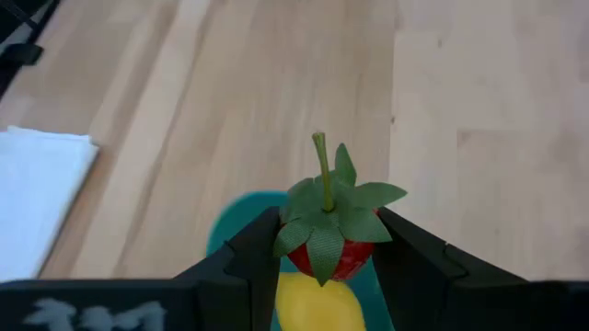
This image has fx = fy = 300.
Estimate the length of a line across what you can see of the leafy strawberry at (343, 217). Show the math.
Real span ≈ 3.4 cm
Opposite edges: (288, 193), (390, 239)
Span in pixels = sqrt((390 - 288)^2 + (239 - 193)^2) = 112 px
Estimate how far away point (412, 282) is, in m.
0.072
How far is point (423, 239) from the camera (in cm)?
7.6
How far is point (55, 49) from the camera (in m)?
0.349
